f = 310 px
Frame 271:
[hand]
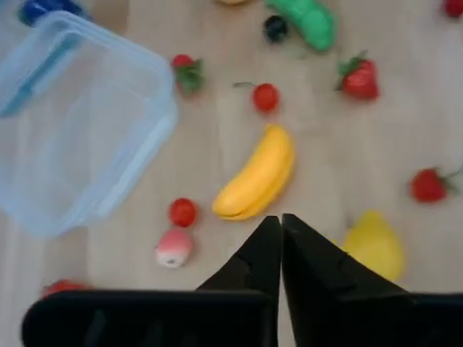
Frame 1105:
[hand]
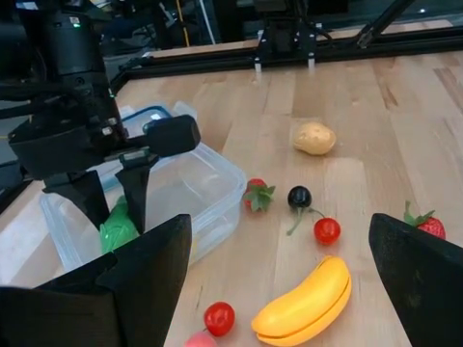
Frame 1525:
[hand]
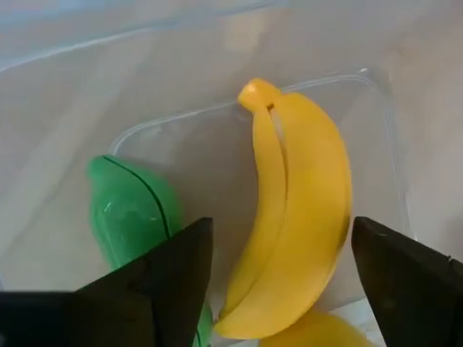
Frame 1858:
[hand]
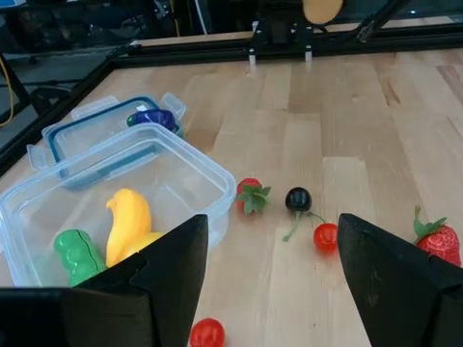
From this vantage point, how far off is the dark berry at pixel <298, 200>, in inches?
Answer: 11.7
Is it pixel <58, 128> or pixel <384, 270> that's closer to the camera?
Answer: pixel <384, 270>
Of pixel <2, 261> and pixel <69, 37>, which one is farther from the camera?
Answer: pixel <69, 37>
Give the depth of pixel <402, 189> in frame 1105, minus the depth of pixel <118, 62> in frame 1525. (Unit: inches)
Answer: 8.4
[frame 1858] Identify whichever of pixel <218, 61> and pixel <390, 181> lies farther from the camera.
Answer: pixel <218, 61>
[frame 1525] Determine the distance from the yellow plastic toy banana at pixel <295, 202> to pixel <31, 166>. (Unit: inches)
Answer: 3.8
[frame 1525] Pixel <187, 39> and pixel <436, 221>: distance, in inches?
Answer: 5.4
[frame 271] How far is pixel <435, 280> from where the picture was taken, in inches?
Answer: 8.7
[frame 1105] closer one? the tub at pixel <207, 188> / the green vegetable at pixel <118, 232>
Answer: green vegetable
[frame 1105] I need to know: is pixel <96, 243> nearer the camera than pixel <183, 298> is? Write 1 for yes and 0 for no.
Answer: 0
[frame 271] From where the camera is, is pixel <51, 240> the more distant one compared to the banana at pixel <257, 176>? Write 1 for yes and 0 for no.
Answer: 1
